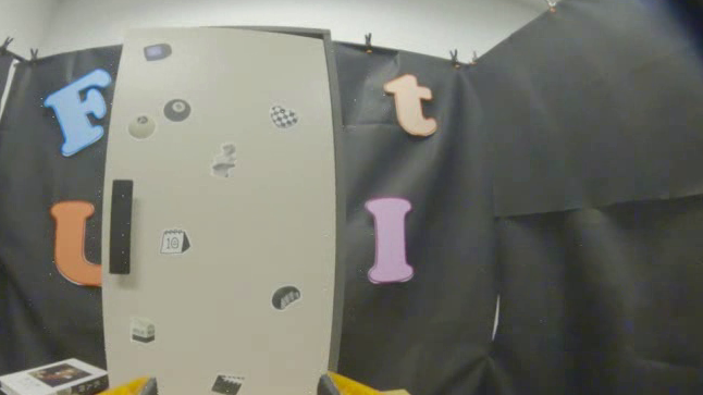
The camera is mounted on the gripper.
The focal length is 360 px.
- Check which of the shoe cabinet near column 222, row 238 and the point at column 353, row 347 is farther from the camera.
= point at column 353, row 347
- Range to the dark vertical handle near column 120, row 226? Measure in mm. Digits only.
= 406
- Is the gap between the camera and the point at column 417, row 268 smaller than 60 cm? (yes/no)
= no
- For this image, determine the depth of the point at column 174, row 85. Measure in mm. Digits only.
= 484
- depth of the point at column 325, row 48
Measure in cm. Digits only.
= 59
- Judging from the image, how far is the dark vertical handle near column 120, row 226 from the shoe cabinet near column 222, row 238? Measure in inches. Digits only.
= 6
